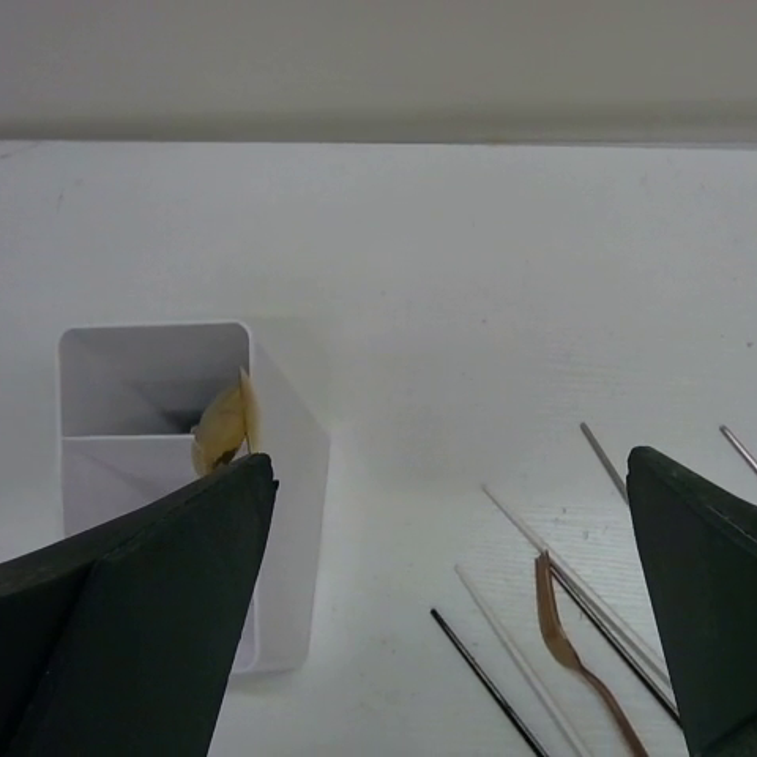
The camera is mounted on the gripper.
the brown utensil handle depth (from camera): 317 mm
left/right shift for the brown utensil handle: 82 mm to the right
